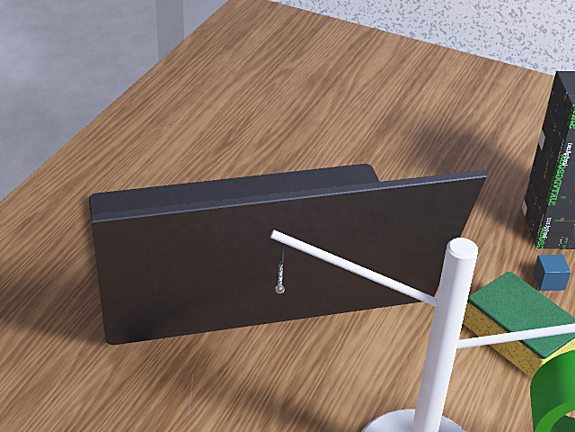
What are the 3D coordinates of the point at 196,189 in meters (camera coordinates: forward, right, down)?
(1.145, -0.107, -0.031)

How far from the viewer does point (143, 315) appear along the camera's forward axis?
933 mm

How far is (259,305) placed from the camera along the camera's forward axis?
3.166 ft

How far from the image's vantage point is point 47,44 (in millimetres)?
2684

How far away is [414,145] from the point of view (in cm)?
124.9

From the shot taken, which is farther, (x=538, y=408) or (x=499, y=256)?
(x=499, y=256)

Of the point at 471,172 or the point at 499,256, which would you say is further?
the point at 499,256

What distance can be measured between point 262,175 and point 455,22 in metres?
0.475

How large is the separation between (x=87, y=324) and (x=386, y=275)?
305 millimetres

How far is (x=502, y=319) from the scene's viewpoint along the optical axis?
964 millimetres

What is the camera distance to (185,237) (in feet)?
2.746

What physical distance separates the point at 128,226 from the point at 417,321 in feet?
1.148

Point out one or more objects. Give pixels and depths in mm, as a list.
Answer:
- block (552, 273): 1037 mm
- laptop (240, 260): 887 mm

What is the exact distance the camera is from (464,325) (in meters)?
1.008

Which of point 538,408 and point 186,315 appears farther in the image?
point 186,315

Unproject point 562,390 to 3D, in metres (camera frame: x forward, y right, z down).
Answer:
(0.736, 0.207, 0.131)

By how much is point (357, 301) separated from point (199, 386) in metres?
0.185

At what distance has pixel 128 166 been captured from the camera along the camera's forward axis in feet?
3.911
